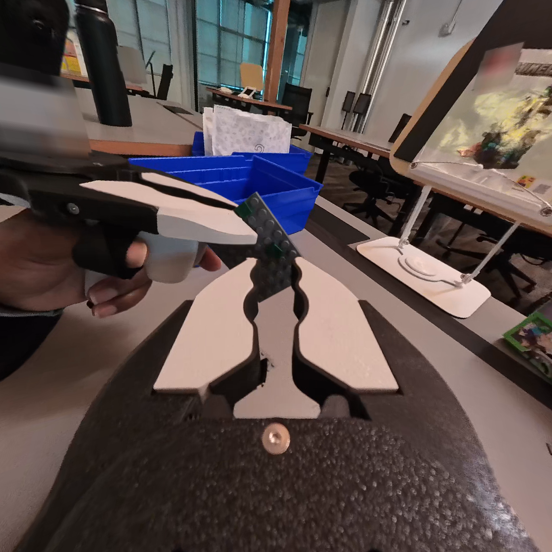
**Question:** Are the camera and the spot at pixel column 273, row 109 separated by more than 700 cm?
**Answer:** nope

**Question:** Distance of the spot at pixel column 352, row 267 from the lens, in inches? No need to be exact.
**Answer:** 17 in

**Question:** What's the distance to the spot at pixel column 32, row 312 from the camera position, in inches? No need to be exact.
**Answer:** 7 in

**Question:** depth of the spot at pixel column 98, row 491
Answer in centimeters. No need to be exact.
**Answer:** 4 cm

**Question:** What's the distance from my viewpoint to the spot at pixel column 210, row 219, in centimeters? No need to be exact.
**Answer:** 13 cm

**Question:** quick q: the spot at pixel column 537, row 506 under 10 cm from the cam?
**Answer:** nope

